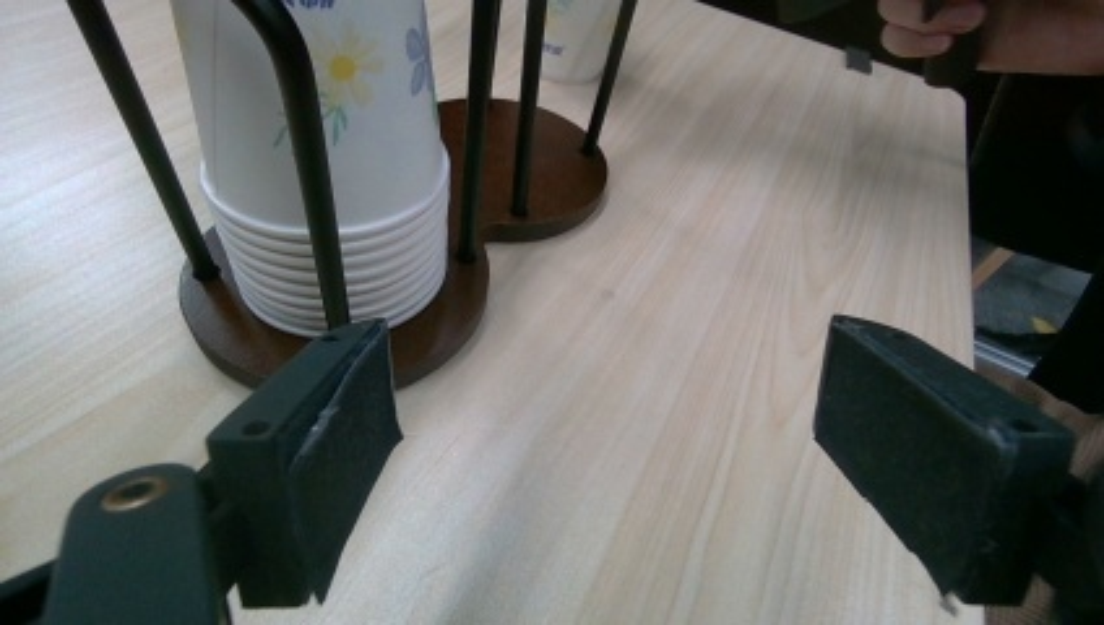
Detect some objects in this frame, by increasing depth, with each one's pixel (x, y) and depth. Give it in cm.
1. white paper cup: [371, 58], 13.1 cm
2. brown wooden cup holder: [568, 186], 26.4 cm

